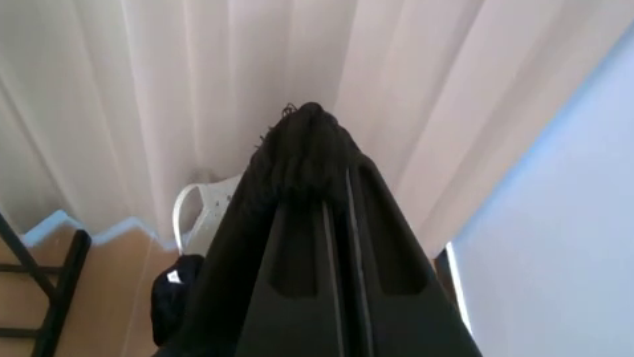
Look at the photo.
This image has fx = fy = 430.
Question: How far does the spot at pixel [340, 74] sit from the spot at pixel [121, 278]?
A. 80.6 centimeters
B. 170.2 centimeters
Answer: A

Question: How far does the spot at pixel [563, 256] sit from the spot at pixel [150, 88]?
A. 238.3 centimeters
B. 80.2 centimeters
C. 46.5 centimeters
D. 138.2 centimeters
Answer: B

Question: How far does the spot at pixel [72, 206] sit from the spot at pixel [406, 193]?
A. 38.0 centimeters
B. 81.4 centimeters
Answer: B

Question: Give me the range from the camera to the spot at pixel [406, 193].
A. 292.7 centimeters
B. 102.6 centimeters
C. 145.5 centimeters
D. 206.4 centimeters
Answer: B

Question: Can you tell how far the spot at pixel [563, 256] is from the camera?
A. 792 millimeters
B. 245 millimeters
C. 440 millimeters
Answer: A

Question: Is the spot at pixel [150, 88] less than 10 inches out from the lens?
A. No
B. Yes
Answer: A

